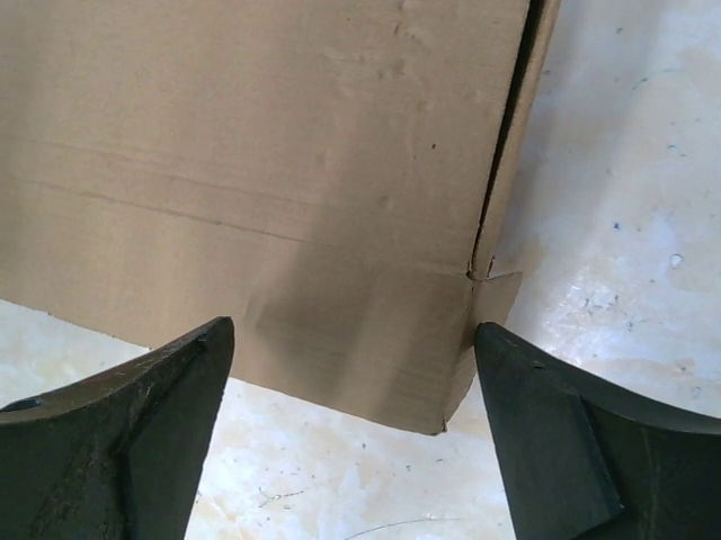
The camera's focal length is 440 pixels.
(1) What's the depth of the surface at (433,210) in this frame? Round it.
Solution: around 0.13 meters
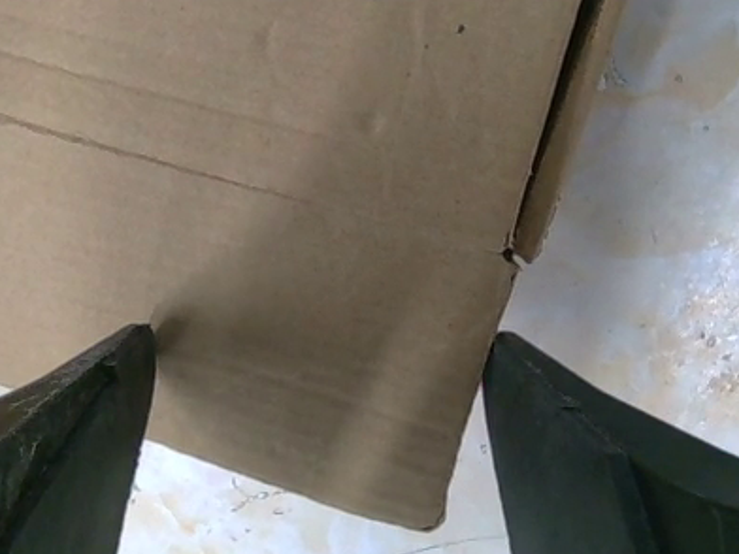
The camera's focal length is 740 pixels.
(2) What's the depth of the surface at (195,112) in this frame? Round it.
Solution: around 0.14 meters
